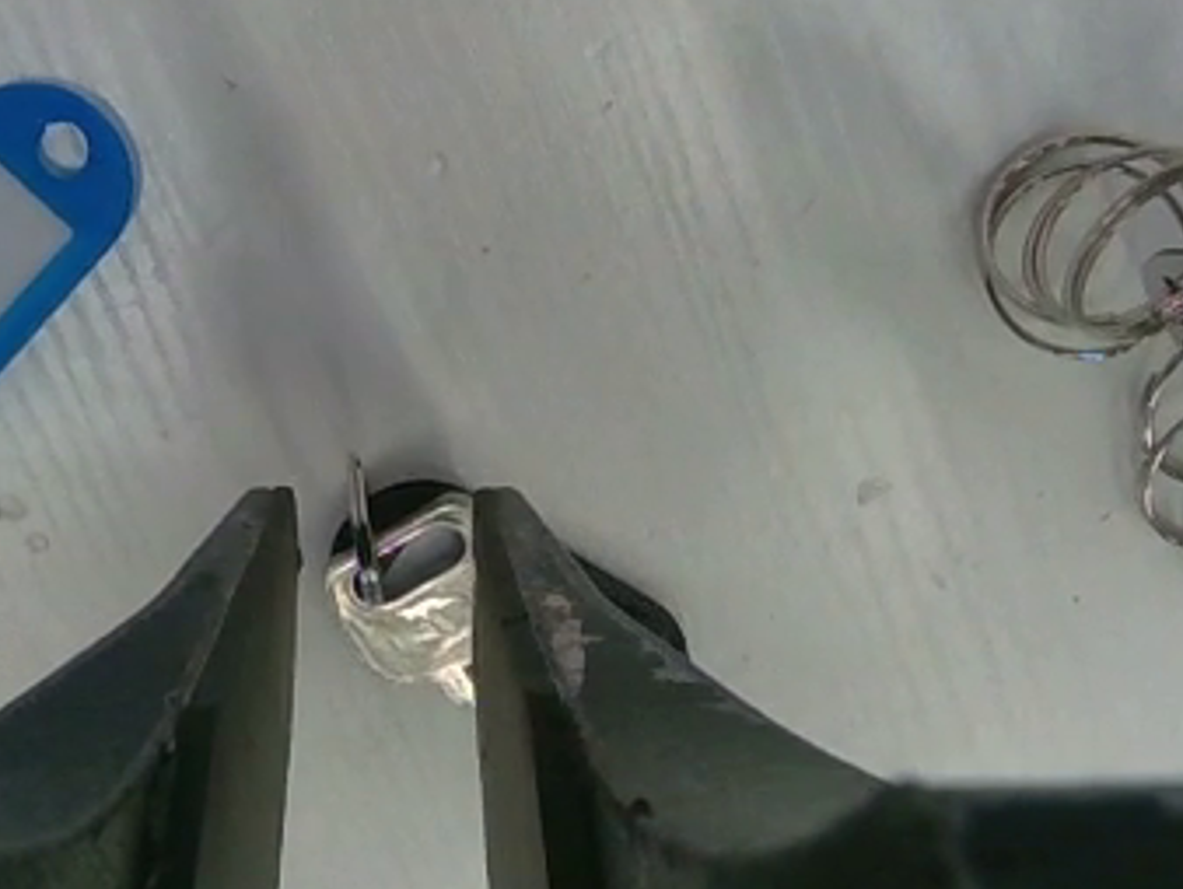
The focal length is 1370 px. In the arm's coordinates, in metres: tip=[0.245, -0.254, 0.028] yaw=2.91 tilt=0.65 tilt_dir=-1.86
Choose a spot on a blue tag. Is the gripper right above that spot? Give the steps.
Blue tag: pixel (15, 201)
Where the gripper would land: (373, 471)
Offset right in the picture ≈ -0.040 m
Offset up in the picture ≈ 0.033 m
Picture right, in the arm's axes = (cos(yaw), sin(yaw)) = (cos(2.91), sin(2.91)) = (-0.973, 0.230)
Picture up, in the arm's axes = (-sin(yaw), cos(yaw)) = (-0.230, -0.973)
Move = offset right × picture right + offset up × picture up = -0.040 × (-0.973, 0.230) + 0.033 × (-0.230, -0.973) = (0.031, -0.041) m
New position = tip + move = (0.245, -0.254) + (0.031, -0.041) = (0.276, -0.295) m
Length of the move = √(0.031² + (-0.041)²) = 0.051 m
Lined up (within 0.02 m)? 0.051 ≥ 0.02, so no
